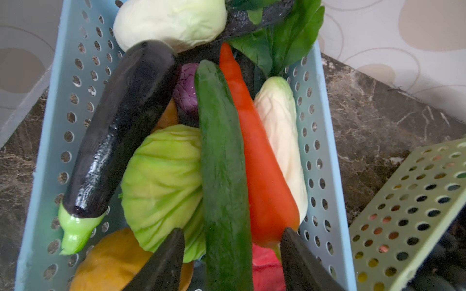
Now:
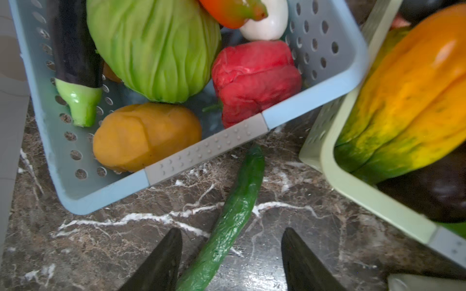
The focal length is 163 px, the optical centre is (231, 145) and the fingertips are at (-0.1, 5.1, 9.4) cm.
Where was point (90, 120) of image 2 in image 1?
[80, 248]
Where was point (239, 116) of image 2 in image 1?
out of view
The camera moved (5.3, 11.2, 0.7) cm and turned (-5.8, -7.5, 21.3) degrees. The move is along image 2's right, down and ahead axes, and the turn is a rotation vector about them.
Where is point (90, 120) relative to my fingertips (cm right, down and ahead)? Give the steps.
In image 1: (80, 248)
Lens distortion: small
With the camera's turn undone = (80, 248) rotated by (5.8, 7.5, -21.3) degrees = (159, 255)
Shift in y = 255 - 120 = 135 px
Pixels from centre = 255 - 145 = 110 px
Depth = (focal length * move down - pixels from centre * move ahead) / shift = (163 * 11.2 - 110 * 0.7) / 135 = (1825.6 - 77) / 135 = 1748.6 / 135 = 13.0 cm
Right of the camera = (x - centre x) * depth / focal length = (90 - 231) * 13.0 / 163 = -11.2 cm
Down from the camera = (y - centre y) * depth / focal length = (120 - 145) * 13.0 / 163 = -2.0 cm
From the fingertips = (right, down, depth) - fingertips = (-11.2, -2.0, 13.0) - (-0.1, 5.1, 9.4) = (-11.1, -7.1, 3.6) cm
Between the fingers? no
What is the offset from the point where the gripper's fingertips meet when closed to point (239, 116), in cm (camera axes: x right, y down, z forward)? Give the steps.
In image 1: out of view, so can't triangulate
Depth ~ 12.2 cm
Right of the camera ~ 0.6 cm
Down from the camera ~ -2.0 cm
From the fingertips = (right, down, depth) - fingertips = (0.6, -2.0, 12.2) - (-0.1, 5.1, 9.4) = (0.7, -7.1, 2.8) cm
Between the fingers? no
